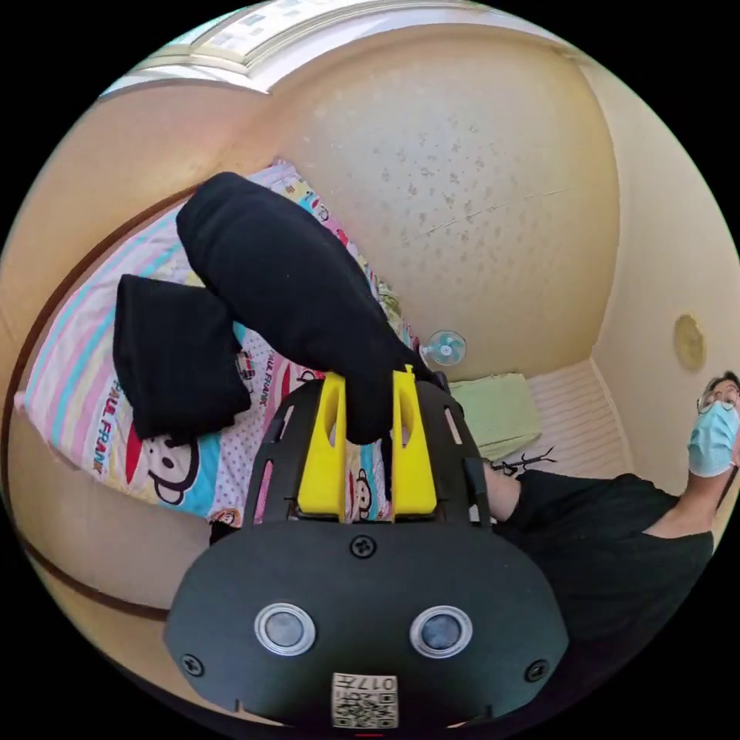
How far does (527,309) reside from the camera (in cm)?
184.1

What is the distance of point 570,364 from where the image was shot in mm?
2386

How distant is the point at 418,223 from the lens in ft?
4.494

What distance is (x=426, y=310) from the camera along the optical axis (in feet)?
6.486

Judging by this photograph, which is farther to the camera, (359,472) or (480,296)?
(480,296)

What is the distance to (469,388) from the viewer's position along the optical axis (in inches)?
106.52

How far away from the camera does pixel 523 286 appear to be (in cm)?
165.6

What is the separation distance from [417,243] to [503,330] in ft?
4.330

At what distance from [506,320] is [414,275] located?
1094mm

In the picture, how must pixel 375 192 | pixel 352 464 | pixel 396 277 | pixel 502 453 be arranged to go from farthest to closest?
pixel 502 453
pixel 396 277
pixel 375 192
pixel 352 464

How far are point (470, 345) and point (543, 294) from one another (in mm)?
971

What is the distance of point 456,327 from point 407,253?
92.4 cm

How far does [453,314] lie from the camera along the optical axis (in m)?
1.986

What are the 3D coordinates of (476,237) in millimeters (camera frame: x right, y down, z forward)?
(798, -1101, 1395)

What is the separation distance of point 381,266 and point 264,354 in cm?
139.4

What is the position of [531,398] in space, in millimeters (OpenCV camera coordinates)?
(2002, 273, 2362)

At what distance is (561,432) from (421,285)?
8.194 ft

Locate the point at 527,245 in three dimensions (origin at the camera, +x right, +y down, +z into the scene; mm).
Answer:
(1278, -1102, 1356)

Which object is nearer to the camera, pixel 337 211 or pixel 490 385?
pixel 337 211

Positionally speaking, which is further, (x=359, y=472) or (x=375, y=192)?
(x=375, y=192)

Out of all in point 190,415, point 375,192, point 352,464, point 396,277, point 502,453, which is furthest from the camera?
point 502,453

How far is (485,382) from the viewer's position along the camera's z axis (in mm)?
2635

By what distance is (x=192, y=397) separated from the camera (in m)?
0.309
